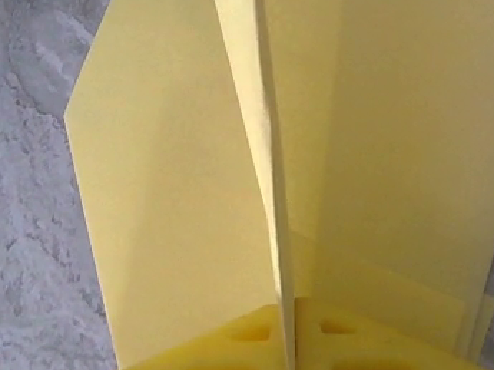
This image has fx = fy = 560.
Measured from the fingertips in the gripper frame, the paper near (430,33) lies 2 cm to the right, 4 cm up and 3 cm forward.
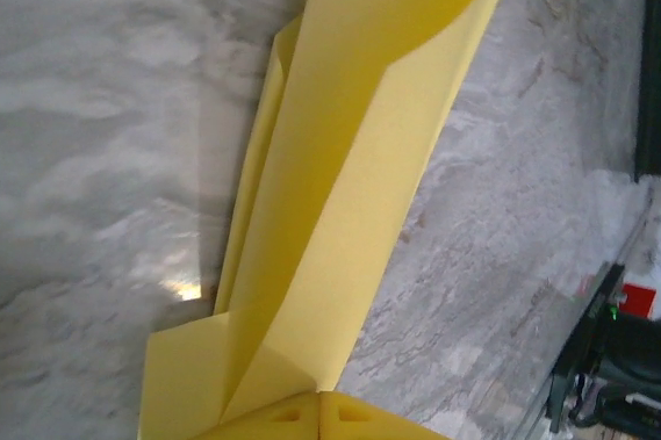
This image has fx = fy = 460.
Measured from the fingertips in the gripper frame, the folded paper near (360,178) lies 1 cm to the right, 5 cm up and 0 cm back.
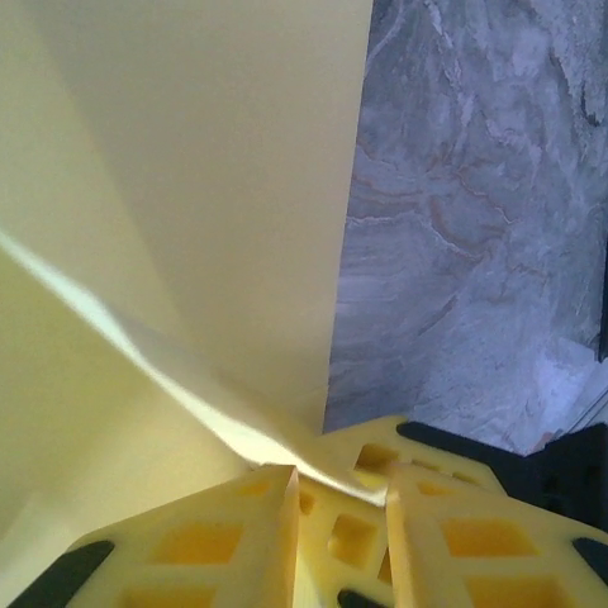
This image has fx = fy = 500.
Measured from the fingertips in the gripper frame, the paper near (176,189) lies 3 cm to the left, 5 cm up and 2 cm forward.
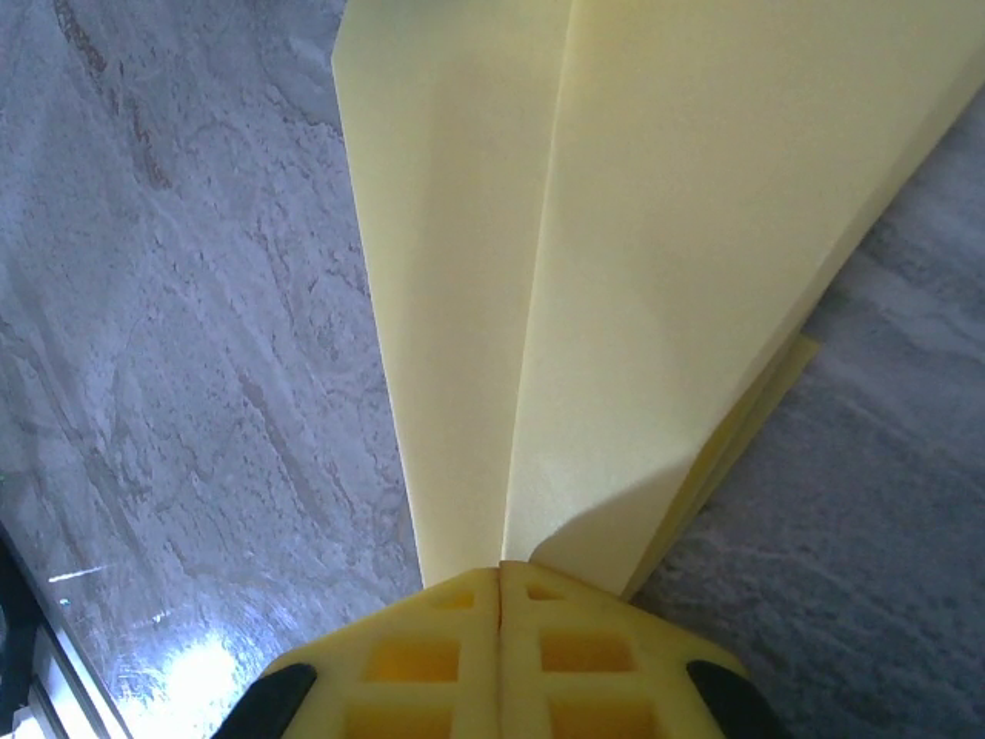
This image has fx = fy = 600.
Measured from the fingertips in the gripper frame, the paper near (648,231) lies 2 cm to the right, 5 cm up and 1 cm forward.
